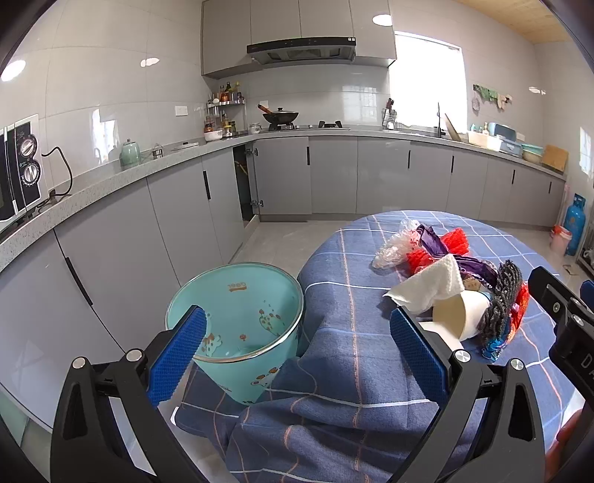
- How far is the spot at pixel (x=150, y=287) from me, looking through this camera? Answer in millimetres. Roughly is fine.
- approximately 686mm
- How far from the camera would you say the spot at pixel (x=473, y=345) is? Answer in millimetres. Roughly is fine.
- approximately 203mm
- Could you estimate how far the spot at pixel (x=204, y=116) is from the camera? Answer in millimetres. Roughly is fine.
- approximately 1822mm
